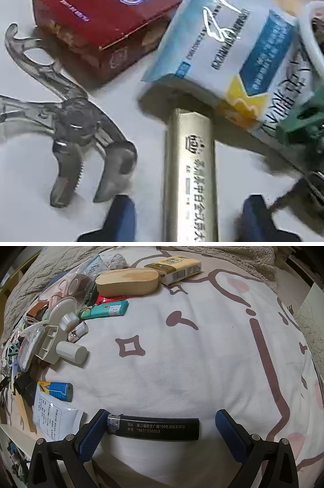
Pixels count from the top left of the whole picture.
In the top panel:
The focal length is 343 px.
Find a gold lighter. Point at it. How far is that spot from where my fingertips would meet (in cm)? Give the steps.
Where the fingertips would meet: pixel (184, 208), depth ~ 13.1 cm
Gold lighter: pixel (190, 199), depth ~ 11.9 cm
Forward = object depth - fingertip depth = 11.9 - 13.1 = -1.2 cm
Right of the fingertips ~ 0.2 cm
Down from the fingertips ~ -0.6 cm
Total distance = sqrt(forward**2 + right**2 + down**2) = sqrt((-1.2)**2 + 0.2**2 + (-0.6)**2) = 1.4 cm
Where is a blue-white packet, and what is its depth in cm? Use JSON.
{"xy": [228, 44], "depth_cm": 13.9}
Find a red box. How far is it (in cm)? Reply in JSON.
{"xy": [114, 11], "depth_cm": 14.5}
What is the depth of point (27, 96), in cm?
13.3
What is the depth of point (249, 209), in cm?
11.1
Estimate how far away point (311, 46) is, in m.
0.130
